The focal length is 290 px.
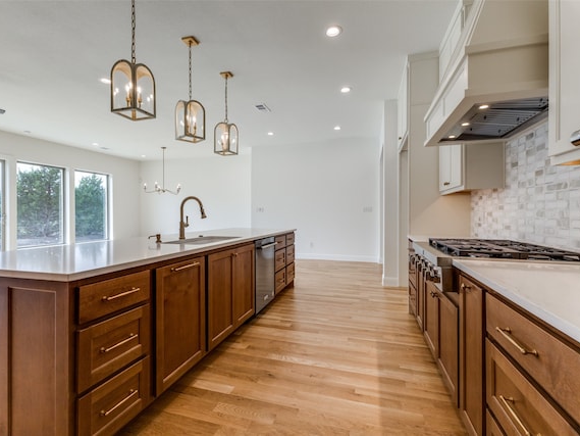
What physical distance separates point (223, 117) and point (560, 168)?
4.60 m

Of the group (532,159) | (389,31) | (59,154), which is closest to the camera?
(532,159)

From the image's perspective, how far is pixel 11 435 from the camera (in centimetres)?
124

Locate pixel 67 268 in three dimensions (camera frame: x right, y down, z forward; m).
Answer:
(-0.95, 0.21, 1.22)

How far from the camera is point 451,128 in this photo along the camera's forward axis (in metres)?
1.83

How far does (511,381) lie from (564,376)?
12.0 inches

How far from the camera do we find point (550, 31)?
3.87 feet

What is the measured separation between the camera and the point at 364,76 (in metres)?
3.62

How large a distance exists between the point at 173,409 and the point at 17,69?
161 inches

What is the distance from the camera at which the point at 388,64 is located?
338 cm

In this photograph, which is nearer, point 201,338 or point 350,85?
point 201,338

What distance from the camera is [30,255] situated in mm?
1543

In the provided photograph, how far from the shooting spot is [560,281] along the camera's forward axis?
41.6 inches

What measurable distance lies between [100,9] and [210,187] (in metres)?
6.44

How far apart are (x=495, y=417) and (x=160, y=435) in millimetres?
1498

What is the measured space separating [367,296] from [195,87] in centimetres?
357

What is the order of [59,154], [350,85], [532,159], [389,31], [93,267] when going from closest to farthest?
[93,267]
[532,159]
[389,31]
[350,85]
[59,154]

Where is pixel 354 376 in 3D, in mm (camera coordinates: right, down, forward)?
(437, 1079, 1995)

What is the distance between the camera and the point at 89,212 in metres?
7.66

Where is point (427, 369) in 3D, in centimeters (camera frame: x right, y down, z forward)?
(97, 107, 208)

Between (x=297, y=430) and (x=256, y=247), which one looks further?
(x=256, y=247)

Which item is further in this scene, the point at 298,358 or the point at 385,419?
the point at 298,358

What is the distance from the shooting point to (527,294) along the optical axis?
0.91 metres
